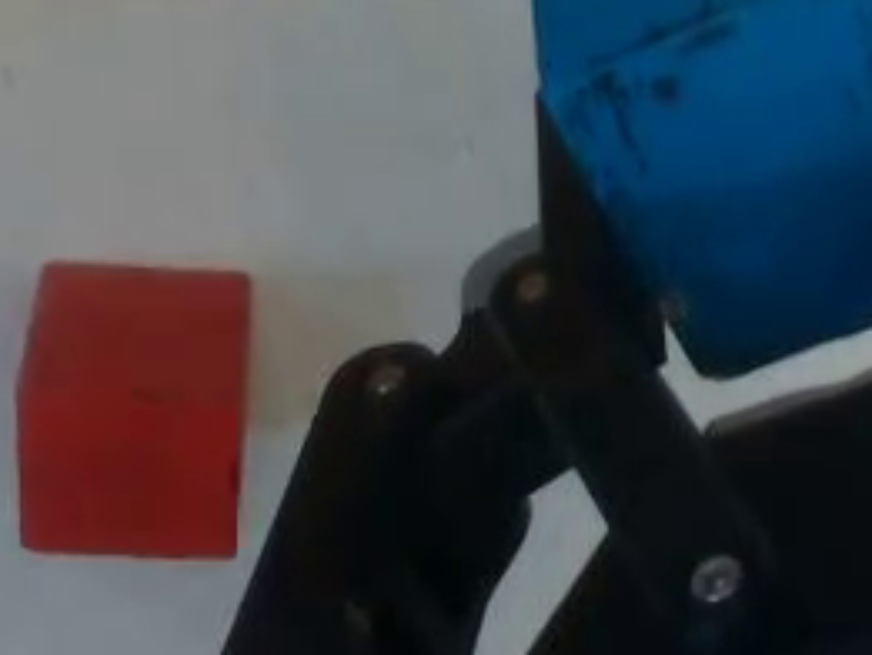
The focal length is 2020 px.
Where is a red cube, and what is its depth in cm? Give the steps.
Location: (131, 385)
Endpoints: (125, 552), (137, 269)
Span in the image = √((137 - 125)² + (552 - 269)²) = 283 px
Real span ≈ 6.6 cm
Depth = focal length × real span / span in the image = 2020 × 6.6 / 283 = 47.1 cm
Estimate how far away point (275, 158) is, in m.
0.46
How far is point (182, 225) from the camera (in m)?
0.47
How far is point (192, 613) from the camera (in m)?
0.55
